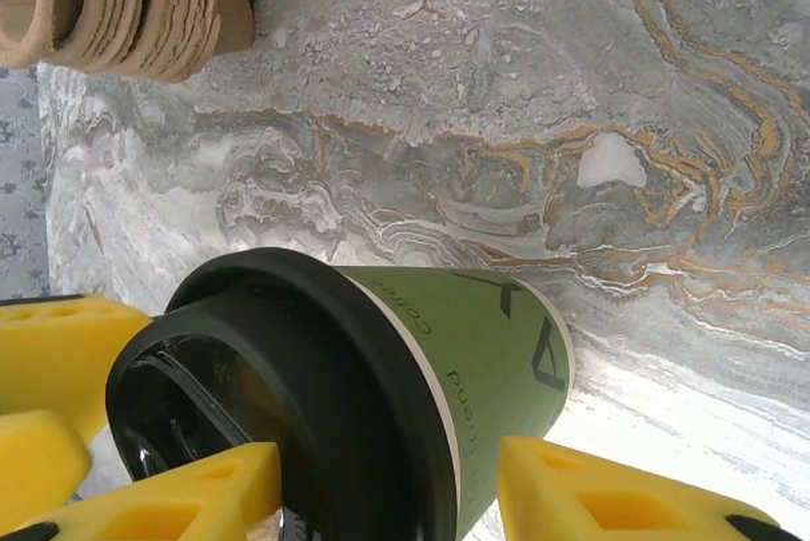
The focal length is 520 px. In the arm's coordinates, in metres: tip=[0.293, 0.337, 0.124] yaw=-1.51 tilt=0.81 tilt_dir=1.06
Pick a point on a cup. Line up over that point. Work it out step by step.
Cup: at (503, 346)
Where the gripper would land: (390, 463)
Error right in the picture ≈ -0.002 m
Error up in the picture ≈ 0.013 m
Picture right, in the arm's axes = (cos(yaw), sin(yaw)) = (cos(-1.51), sin(-1.51)) = (0.061, -0.998)
Picture up, in the arm's axes = (-sin(yaw), cos(yaw)) = (0.998, 0.061)
Move = error right × picture right + error up × picture up = -0.002 × (0.061, -0.998) + 0.013 × (0.998, 0.061) = (0.013, 0.003) m
Target = tip + move = (0.293, 0.337) + (0.013, 0.003) = (0.306, 0.340) m
Distance to move = √(0.013² + 0.003²) = 0.013 m
Lined up already (within 0.02 m)? 0.013 < 0.02, so yes
